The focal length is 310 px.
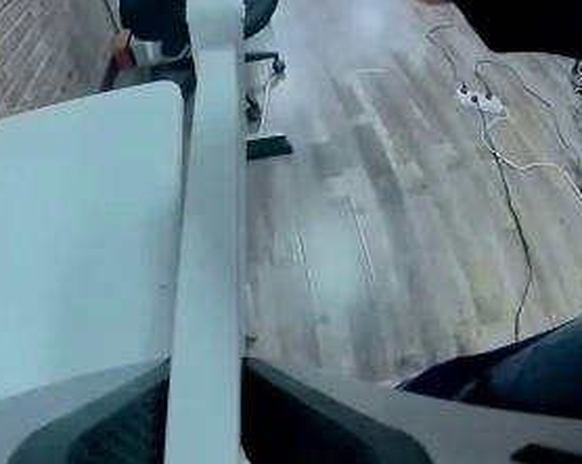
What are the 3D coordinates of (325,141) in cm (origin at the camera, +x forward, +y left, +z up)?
(125.2, -14.5, 35.9)

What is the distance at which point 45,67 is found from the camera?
79.8 centimetres

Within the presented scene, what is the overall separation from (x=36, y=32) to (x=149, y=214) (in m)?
1.152

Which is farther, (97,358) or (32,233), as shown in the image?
(32,233)

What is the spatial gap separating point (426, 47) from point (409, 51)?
0.454ft

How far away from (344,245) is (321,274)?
0.126 m

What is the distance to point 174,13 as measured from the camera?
911 millimetres

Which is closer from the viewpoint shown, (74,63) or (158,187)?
(158,187)

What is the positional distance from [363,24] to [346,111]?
87.6 centimetres

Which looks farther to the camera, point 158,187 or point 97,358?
point 158,187

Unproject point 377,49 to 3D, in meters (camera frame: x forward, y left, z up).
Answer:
(1.603, -0.513, 0.980)

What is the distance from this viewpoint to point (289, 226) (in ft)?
3.478

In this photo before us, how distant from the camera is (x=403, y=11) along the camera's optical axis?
185.5 centimetres

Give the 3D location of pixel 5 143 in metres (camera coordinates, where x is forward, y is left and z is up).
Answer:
(0.219, 0.273, 0.085)

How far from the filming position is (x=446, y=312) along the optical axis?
95.3 centimetres

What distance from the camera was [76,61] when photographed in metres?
1.025

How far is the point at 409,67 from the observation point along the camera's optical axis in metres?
1.524

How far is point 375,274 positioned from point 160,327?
90.2 cm

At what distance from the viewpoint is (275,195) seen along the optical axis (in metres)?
1.113

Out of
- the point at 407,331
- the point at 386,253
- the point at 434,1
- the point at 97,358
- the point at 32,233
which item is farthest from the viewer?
the point at 386,253

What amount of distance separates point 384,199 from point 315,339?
0.539 metres

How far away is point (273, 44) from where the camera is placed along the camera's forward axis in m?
1.605

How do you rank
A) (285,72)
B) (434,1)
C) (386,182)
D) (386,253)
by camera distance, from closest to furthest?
1. (434,1)
2. (386,253)
3. (386,182)
4. (285,72)
